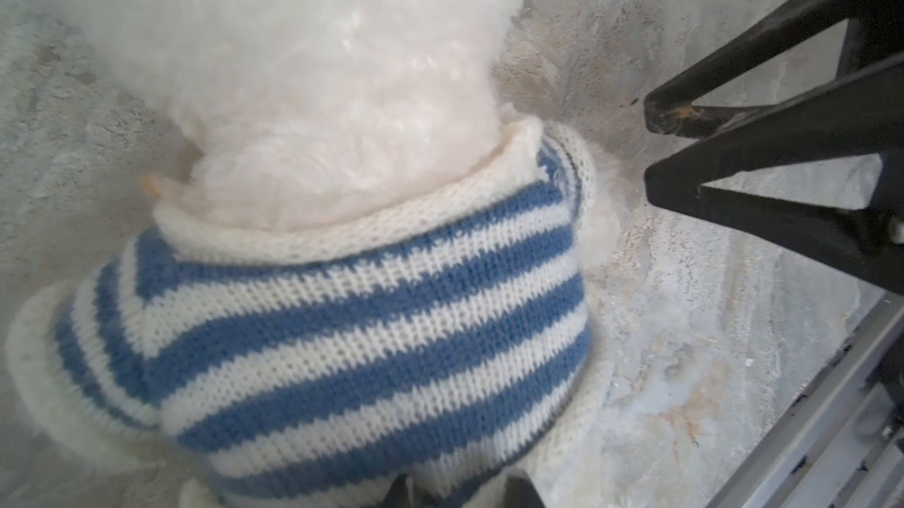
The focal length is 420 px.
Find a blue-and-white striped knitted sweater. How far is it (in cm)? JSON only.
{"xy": [370, 364], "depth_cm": 8.8}
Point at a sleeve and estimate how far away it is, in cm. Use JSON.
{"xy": [76, 357], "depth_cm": 9.7}
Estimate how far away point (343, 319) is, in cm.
8.7
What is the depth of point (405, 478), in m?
0.090
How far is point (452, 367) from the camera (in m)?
0.091
